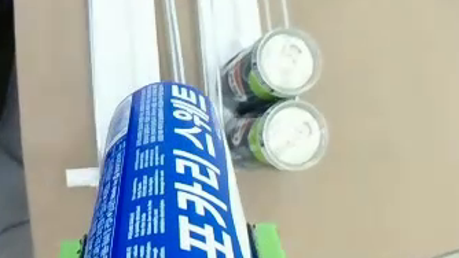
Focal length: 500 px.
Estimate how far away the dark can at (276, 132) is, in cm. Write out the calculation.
Real size ≈ 4.9 cm
Endpoints: (276, 104), (276, 168)
Apparent size = 168 − 104 = 64 px
Depth = focal length × real size ÷ apparent size = 500 × 4.9 ÷ 64 = 38.3 cm
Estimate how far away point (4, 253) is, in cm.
135.8
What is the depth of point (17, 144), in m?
1.375
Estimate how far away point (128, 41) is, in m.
0.511
